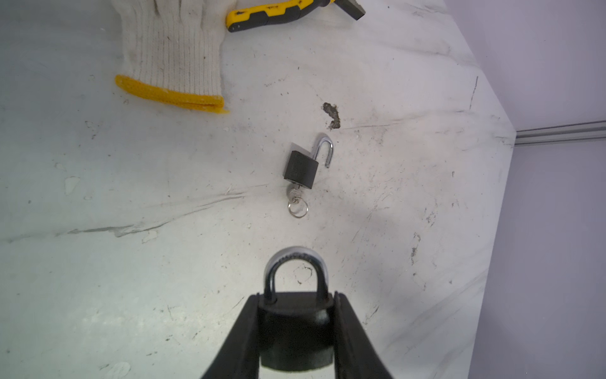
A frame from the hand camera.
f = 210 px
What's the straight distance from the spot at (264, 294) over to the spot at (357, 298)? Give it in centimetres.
The distance is about 23.7 cm.
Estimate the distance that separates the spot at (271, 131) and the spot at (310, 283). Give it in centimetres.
The distance is about 16.1 cm.
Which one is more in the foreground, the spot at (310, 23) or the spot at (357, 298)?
The spot at (310, 23).
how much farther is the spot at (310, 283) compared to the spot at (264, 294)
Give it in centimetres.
15.3 cm.
